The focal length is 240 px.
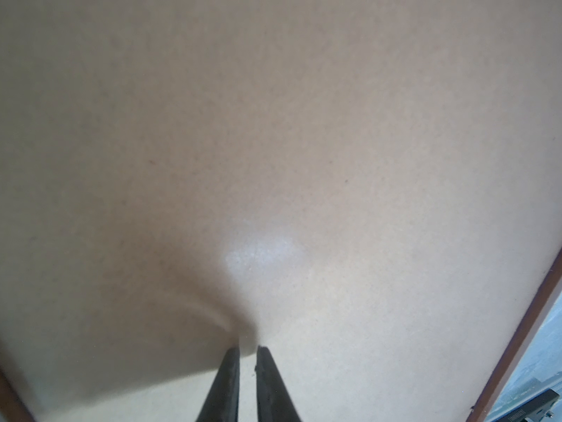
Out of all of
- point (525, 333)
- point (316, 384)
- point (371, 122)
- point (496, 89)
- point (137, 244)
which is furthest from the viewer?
point (525, 333)

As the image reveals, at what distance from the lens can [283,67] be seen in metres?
0.07

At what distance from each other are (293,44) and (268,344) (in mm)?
104

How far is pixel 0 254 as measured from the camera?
4.9 centimetres

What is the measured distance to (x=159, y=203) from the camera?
0.201ft

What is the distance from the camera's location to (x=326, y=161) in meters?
0.08

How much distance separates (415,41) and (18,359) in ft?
0.49

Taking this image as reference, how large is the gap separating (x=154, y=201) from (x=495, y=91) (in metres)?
0.13

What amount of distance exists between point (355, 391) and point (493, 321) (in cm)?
12.9

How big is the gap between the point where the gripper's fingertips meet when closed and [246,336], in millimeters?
7

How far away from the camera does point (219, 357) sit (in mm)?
93

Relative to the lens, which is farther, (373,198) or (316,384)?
(316,384)

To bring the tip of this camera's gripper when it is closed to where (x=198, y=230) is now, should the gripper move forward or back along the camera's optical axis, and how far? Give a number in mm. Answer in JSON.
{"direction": "back", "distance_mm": 21}

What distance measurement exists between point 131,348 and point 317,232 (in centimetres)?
7.6

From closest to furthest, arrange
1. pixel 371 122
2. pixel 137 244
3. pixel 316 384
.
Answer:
1. pixel 137 244
2. pixel 371 122
3. pixel 316 384

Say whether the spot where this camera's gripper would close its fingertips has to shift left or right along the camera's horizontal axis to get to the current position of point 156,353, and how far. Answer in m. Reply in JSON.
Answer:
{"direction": "left", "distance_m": 0.032}

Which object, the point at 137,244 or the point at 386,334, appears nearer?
the point at 137,244

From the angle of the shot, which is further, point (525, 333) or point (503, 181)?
point (525, 333)

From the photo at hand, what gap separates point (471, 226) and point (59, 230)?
17.7 centimetres

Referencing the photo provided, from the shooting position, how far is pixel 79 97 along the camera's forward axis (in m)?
0.05

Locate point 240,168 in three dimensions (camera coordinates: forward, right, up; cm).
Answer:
(6.9, -1.2, 1.1)

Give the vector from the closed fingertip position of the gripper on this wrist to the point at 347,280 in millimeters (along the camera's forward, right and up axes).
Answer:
(18, 42, 26)

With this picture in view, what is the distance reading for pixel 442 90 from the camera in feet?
0.31

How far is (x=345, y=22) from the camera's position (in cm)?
7.0

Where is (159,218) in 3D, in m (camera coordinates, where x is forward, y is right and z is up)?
(0.063, -0.035, -0.002)

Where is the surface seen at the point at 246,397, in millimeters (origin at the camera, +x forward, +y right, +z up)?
(109, -17, -84)

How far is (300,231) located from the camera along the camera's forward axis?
87 mm
